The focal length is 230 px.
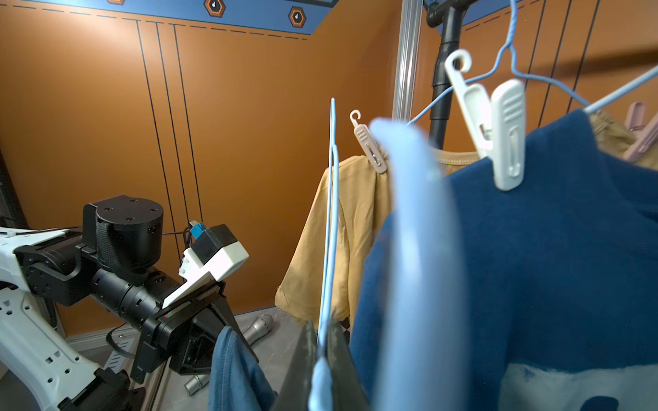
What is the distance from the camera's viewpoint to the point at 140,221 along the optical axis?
9.36 inches

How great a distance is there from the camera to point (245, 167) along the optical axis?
25.55 inches

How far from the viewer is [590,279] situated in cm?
15.1

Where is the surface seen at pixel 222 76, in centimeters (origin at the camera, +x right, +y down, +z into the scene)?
(-25.0, -28.8, 57.7)

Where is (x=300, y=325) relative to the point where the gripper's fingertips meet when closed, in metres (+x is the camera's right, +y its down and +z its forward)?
(-0.066, 0.296, 0.592)

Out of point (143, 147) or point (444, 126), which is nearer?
point (444, 126)

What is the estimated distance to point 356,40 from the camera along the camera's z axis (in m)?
0.648

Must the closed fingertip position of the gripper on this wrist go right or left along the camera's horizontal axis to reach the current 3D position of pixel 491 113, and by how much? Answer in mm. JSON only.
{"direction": "right", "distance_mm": 85}

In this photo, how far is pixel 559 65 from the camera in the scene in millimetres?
384

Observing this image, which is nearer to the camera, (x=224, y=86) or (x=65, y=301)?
(x=65, y=301)

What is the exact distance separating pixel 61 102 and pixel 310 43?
1.912ft

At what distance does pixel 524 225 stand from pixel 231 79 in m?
0.641

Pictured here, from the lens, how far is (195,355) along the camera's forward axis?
240 millimetres

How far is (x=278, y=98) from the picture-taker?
62.8 centimetres

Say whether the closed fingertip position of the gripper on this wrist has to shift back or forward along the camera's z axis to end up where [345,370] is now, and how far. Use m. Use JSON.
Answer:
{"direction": "back", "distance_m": 0.027}

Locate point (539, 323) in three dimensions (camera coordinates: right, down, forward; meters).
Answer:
(0.151, 0.080, 0.160)

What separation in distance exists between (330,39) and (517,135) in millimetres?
639

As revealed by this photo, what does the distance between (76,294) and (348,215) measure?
0.311 metres

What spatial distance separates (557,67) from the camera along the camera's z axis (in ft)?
1.269

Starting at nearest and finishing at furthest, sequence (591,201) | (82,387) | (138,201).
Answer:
(591,201), (138,201), (82,387)

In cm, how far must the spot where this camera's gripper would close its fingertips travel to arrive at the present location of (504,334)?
13.8

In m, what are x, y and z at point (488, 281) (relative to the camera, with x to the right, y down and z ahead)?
(0.105, 0.048, 0.145)

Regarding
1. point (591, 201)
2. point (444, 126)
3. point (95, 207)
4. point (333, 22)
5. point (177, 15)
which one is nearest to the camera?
point (591, 201)

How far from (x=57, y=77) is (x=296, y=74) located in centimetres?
52.0

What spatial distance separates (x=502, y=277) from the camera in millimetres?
145

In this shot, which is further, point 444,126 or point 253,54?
point 253,54

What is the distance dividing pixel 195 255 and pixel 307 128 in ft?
1.671
